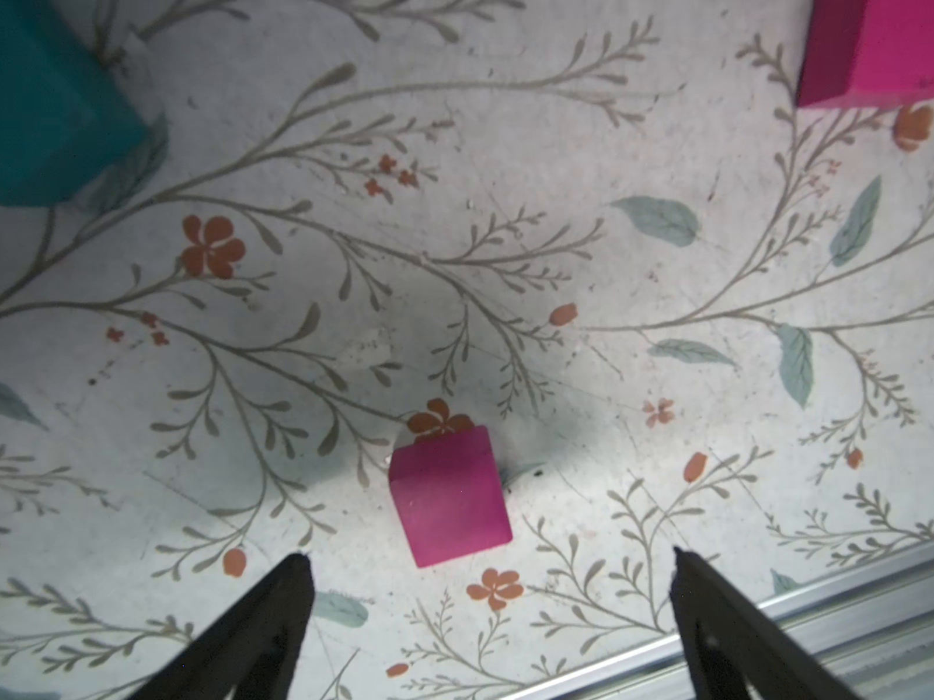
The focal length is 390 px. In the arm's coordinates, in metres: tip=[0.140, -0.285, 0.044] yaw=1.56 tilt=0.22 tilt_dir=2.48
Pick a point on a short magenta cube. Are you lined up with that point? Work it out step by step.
Short magenta cube: at (444, 482)
Where the gripper would land: (481, 524)
Offset right in the image ≈ -0.010 m
Offset up in the image ≈ 0.013 m
Image right, in the arm's axes = (cos(yaw), sin(yaw)) = (cos(1.56), sin(1.56)) = (0.011, 1.000)
Image up, in the arm's axes = (-sin(yaw), cos(yaw)) = (-1.000, 0.011)
Move = offset right × image right + offset up × image up = -0.010 × (0.011, 1.000) + 0.013 × (-1.000, 0.011) = (-0.013, -0.010) m
Goal = tip + move = (0.140, -0.285) + (-0.013, -0.010) = (0.127, -0.295) m
Length of the move = √((-0.013)² + (-0.010)²) = 0.016 m
Lined up (within 0.02 m)? 0.016 < 0.02, so yes
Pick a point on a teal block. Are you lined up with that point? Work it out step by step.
Teal block: at (31, 118)
Where the gripper would land: (481, 524)
Offset right in the image ≈ -0.084 m
Offset up in the image ≈ 0.093 m
Image right, in the arm's axes = (cos(yaw), sin(yaw)) = (cos(1.56), sin(1.56)) = (0.011, 1.000)
Image up, in the arm's axes = (-sin(yaw), cos(yaw)) = (-1.000, 0.011)
Move = offset right × image right + offset up × image up = -0.084 × (0.011, 1.000) + 0.093 × (-1.000, 0.011) = (-0.094, -0.083) m
Goal = tip + move = (0.140, -0.285) + (-0.094, -0.083) = (0.046, -0.368) m
Length of the move = √((-0.094)² + (-0.083)²) = 0.125 m
Lined up (within 0.02 m)? 0.125 ≥ 0.02, so no
